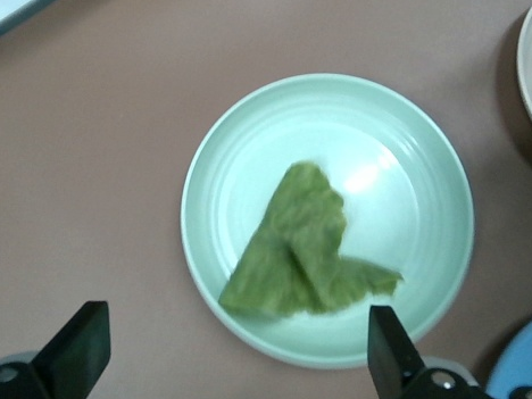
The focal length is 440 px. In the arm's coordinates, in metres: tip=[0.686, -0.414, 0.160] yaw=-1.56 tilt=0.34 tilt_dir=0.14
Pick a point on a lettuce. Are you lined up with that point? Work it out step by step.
Lettuce: pixel (298, 252)
Where the gripper would land: (261, 303)
Error right in the picture ≈ 0.025 m
Error up in the picture ≈ 0.032 m
Picture right, in the arm's axes = (cos(yaw), sin(yaw)) = (cos(-1.56), sin(-1.56)) = (0.011, -1.000)
Picture up, in the arm's axes = (-sin(yaw), cos(yaw)) = (1.000, 0.011)
Move = error right · picture right + error up · picture up = 0.025 · (0.011, -1.000) + 0.032 · (1.000, 0.011) = (0.032, -0.025) m
Target = tip + move = (0.686, -0.414) + (0.032, -0.025) = (0.718, -0.439) m
Length of the move = √(0.032² + (-0.025)²) = 0.041 m
Lined up (within 0.02 m)? 0.041 ≥ 0.02, so no
